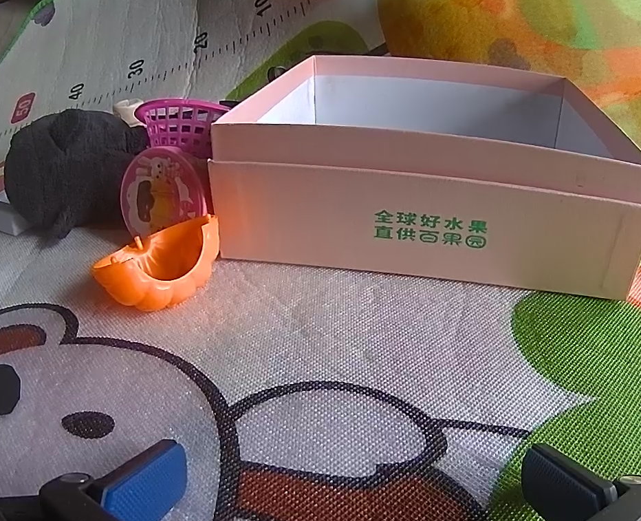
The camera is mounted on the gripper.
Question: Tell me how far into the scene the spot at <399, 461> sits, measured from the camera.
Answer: 15.0 centimeters or so.

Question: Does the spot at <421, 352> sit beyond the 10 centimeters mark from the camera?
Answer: Yes

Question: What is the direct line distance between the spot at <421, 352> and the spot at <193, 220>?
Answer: Somewhere around 12.0 centimeters.

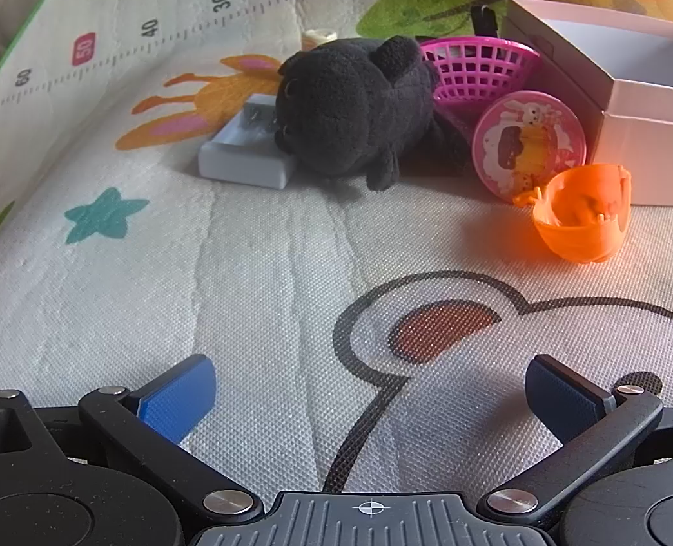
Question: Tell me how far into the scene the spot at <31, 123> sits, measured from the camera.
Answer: 49.3 centimeters or so.

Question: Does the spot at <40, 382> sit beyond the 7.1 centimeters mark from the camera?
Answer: Yes

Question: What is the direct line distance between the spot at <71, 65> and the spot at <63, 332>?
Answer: Somewhere around 53.1 centimeters.

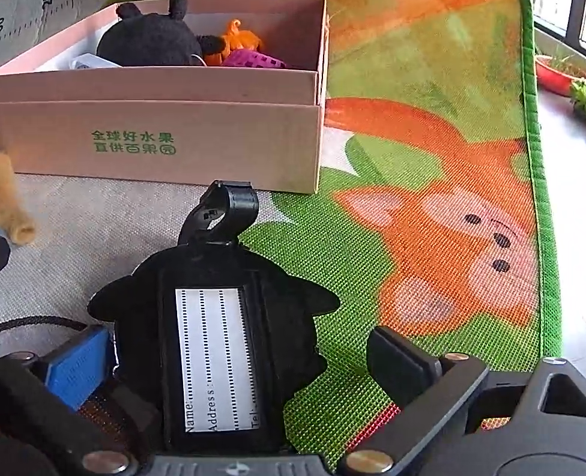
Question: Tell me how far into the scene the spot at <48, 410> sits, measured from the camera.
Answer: 6.5 centimeters or so.

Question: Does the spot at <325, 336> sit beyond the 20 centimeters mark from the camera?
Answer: No

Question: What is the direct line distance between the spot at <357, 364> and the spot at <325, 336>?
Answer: Somewhere around 1.6 centimeters.

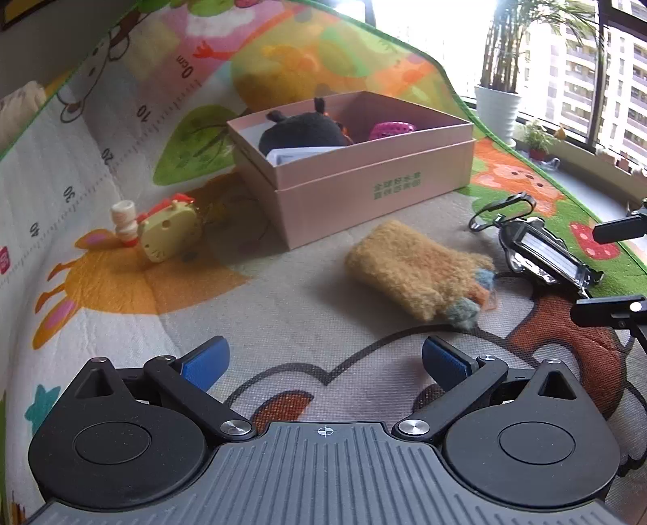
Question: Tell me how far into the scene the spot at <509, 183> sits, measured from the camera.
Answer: 28.7 centimeters or so.

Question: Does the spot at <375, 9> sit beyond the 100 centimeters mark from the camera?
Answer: Yes

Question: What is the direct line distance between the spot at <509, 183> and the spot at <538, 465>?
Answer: Somewhere around 32.7 centimeters.

